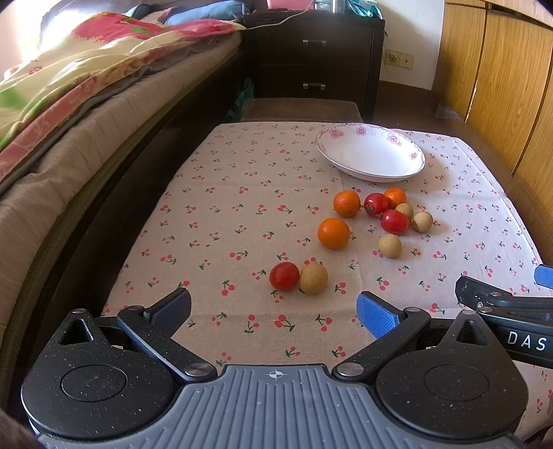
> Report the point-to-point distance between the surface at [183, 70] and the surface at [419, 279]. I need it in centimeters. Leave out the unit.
56.1
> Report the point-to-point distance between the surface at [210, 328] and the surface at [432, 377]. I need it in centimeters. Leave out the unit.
21.1
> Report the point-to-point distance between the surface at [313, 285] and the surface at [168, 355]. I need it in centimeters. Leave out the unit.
19.0
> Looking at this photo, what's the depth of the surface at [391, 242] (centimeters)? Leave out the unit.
26.7
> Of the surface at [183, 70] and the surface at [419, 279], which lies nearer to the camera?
surface at [419, 279]
